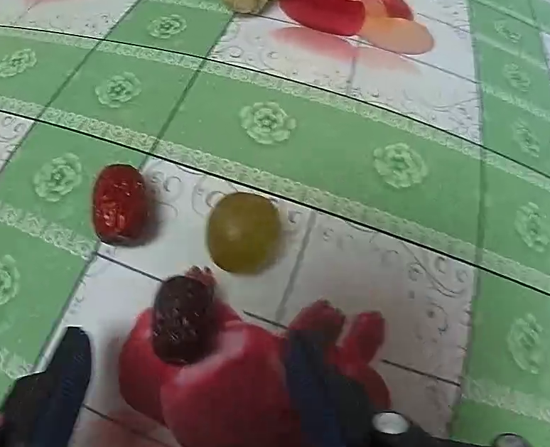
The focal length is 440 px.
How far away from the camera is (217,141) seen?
17.1 cm

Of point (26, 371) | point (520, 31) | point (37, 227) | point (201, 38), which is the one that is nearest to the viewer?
point (26, 371)

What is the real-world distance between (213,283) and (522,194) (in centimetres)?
14.0

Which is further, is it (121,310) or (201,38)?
(201,38)

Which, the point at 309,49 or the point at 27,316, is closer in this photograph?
the point at 27,316

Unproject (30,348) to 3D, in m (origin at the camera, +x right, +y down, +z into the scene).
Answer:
(-0.079, 0.042, 0.124)

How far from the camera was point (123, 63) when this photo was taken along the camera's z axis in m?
0.190

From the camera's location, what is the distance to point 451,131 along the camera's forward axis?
0.610ft

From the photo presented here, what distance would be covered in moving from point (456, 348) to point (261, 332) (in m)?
0.069

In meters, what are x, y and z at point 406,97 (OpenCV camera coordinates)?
(0.063, -0.058, 0.193)

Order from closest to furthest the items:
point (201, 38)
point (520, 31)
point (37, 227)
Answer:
point (37, 227) < point (201, 38) < point (520, 31)

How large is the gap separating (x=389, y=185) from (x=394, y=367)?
0.227ft

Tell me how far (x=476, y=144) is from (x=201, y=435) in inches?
6.46

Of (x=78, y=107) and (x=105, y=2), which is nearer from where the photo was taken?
(x=78, y=107)

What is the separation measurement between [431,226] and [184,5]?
0.171m

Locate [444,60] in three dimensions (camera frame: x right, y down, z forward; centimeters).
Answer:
(9.5, -8.5, 21.2)

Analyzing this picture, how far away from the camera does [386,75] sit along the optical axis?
0.655 feet

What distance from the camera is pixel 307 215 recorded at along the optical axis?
0.158 meters

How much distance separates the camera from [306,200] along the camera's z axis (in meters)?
0.161

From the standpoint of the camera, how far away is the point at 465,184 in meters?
0.172

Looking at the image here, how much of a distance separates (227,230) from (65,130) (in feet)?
0.299

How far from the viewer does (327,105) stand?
185mm

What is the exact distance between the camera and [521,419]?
0.419 feet
